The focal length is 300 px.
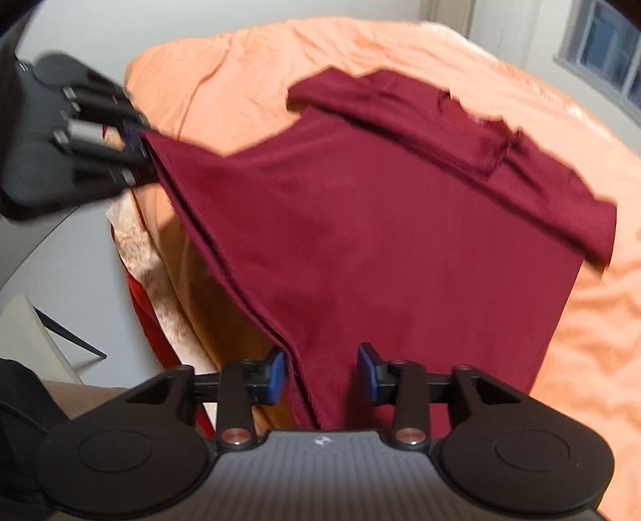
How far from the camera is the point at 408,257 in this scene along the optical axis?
0.24 m

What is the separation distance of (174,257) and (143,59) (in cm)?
82.1

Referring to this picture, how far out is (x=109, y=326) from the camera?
2.977 ft

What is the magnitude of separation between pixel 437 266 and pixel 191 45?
2.792 ft

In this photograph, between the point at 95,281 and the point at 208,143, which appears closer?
the point at 208,143

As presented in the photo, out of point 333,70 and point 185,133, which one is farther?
point 333,70

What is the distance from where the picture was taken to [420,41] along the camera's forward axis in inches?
21.28

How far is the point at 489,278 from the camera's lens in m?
0.23

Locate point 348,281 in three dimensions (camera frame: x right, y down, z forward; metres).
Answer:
(0.017, -0.001, 0.197)

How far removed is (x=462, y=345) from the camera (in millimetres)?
192

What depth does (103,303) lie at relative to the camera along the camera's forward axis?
3.131 ft

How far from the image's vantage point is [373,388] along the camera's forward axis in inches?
3.67

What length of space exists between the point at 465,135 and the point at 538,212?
0.471 ft

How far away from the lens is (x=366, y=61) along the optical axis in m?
0.50

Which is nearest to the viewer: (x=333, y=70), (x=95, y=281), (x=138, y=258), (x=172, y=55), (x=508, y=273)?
(x=508, y=273)

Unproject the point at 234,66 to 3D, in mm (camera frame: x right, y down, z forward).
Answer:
(-183, -449, 485)

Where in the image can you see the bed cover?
(580,360)

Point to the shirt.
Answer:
(381, 240)

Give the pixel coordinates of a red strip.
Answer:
[140, 301]

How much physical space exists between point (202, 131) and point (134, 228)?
15.9 cm
